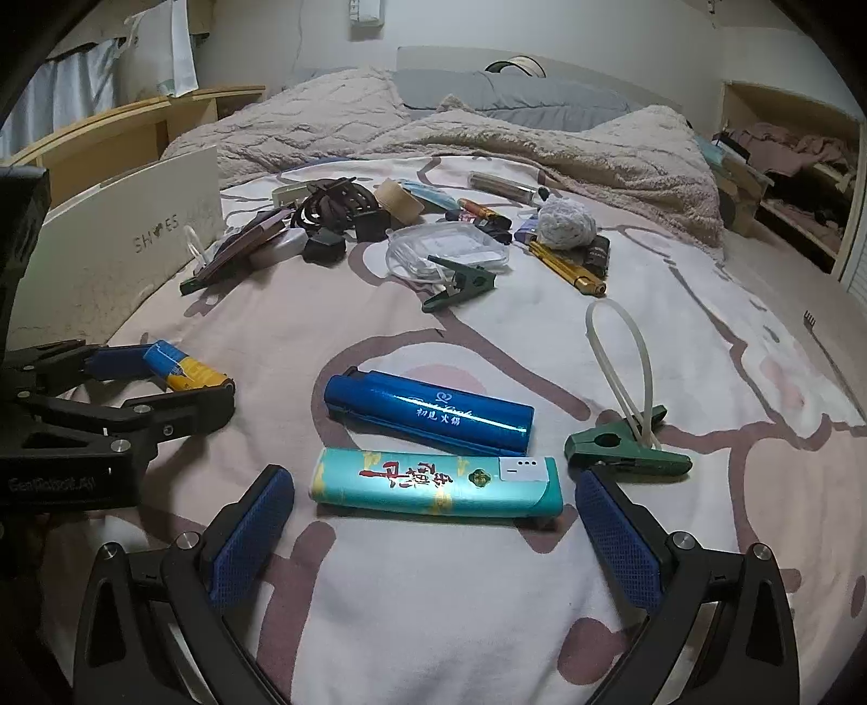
Of the right or left border of the picture, which does the green clip sit away from? left
Turning the photo upside down by flipping it top to bottom, on which side would the green clip appear, right or left? right
